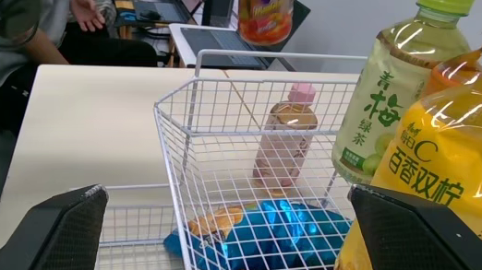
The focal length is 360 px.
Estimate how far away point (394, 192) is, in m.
0.093
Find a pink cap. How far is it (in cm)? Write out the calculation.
Pixel: (301, 93)
Edges: (290, 92), (315, 94)
Size in the image = √((315 − 290)² + (94 − 92)²) = 25 px
True size ≈ 3.1 cm
Depth = focal length × true size / size in the image = 360 × 3.1 / 25 = 44.6 cm
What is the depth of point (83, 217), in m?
0.083
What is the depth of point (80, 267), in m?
0.081
